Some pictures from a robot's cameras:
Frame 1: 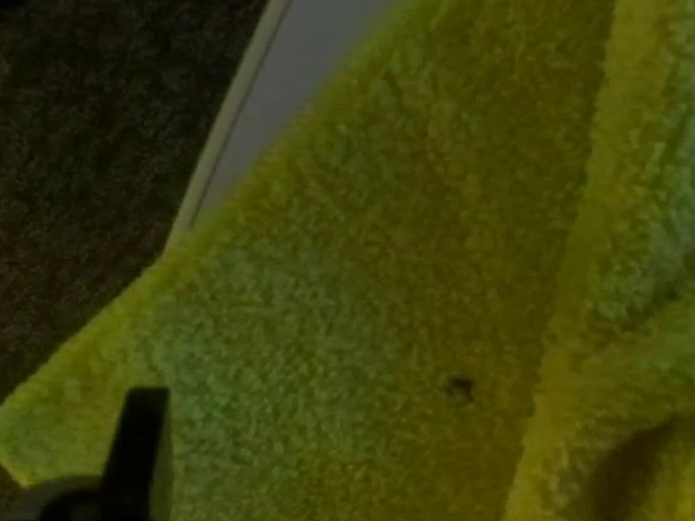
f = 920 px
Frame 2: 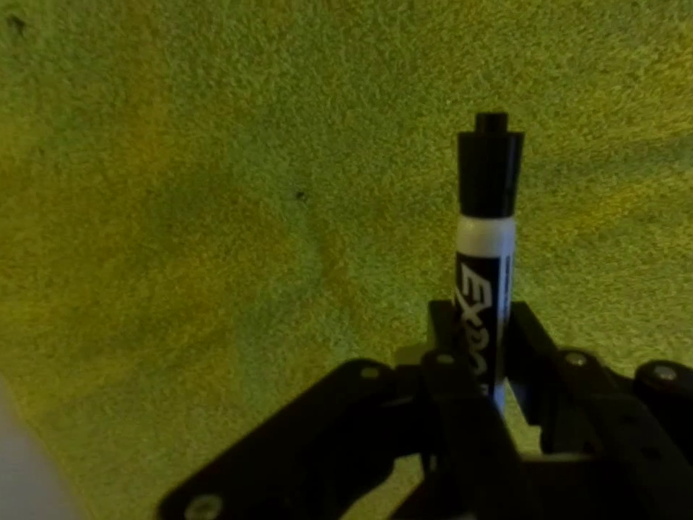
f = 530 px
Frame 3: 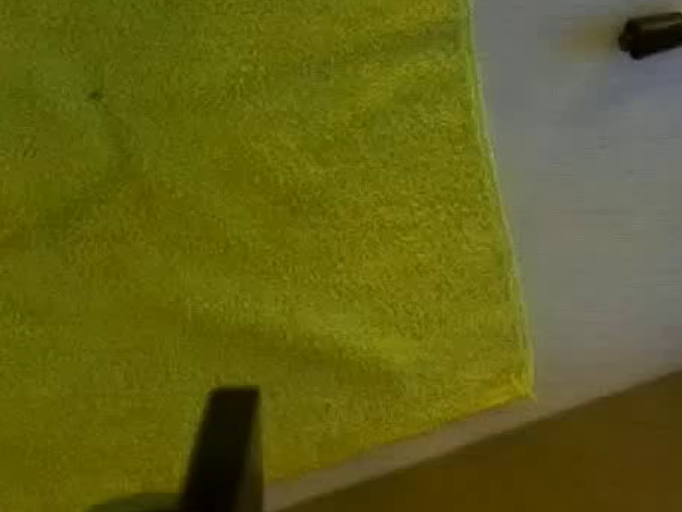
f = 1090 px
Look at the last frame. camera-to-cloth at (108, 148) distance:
18 inches
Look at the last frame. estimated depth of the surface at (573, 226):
21 inches
